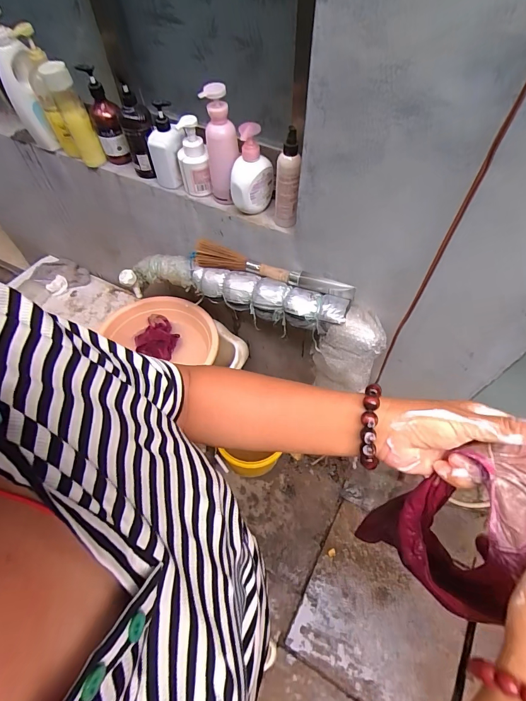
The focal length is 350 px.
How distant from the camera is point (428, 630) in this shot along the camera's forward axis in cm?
112.5

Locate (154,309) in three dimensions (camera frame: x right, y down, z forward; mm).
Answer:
(-359, -137, 1177)

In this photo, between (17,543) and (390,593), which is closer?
(17,543)

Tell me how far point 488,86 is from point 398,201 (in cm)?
19.9

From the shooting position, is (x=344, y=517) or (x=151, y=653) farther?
(x=344, y=517)

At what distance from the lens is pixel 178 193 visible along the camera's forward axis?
2.813 ft

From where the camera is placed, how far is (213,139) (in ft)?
2.365

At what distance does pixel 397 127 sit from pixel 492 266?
283 millimetres

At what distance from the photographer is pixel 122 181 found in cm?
91.0

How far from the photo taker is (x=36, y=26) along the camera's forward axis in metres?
0.805

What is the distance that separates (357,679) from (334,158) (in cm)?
141.5

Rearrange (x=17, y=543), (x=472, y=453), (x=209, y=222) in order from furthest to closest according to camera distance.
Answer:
(x=209, y=222), (x=472, y=453), (x=17, y=543)

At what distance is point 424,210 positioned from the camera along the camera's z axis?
0.607 meters

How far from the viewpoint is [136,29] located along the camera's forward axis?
727 mm

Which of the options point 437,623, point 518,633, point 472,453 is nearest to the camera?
point 518,633

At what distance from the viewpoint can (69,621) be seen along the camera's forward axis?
0.515 feet

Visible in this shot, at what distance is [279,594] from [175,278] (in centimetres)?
107.7

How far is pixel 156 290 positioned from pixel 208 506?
98.1cm

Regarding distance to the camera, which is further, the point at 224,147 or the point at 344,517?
the point at 344,517

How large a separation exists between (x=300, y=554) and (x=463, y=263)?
111.2 cm

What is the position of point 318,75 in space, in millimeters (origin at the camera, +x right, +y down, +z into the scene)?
(78, -391, 504)

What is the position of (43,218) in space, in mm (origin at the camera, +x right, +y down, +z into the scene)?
(-776, -468, 1254)

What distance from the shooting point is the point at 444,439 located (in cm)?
28.3
